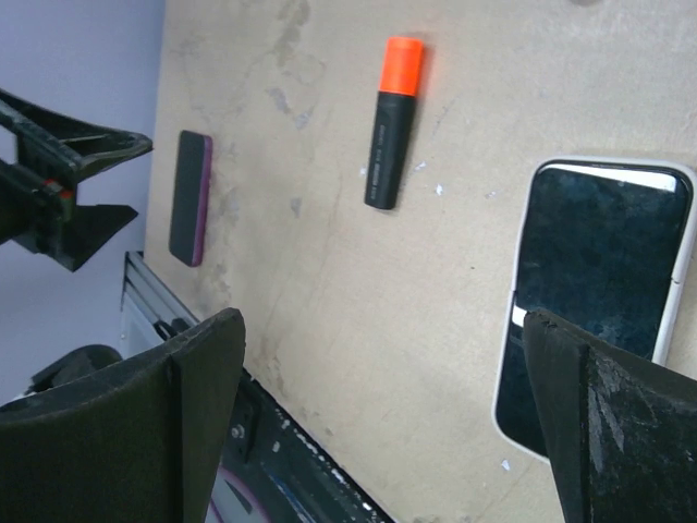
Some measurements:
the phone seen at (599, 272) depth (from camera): 203 millimetres.
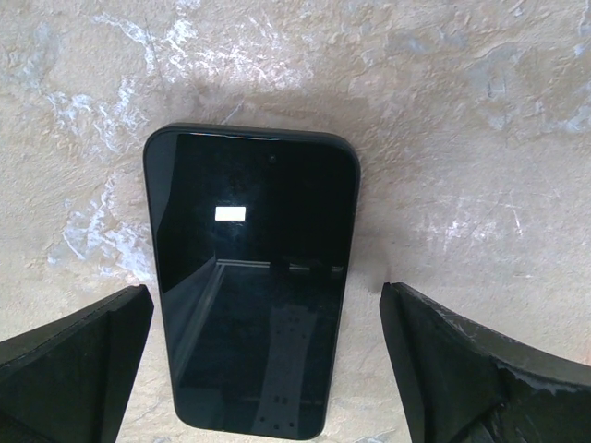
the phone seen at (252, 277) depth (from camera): 148 millimetres.
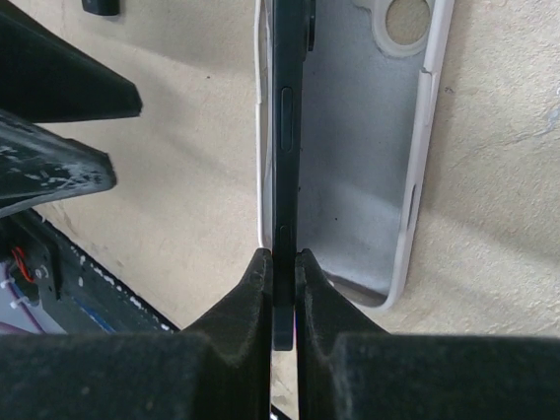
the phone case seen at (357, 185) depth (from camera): 182 millimetres.
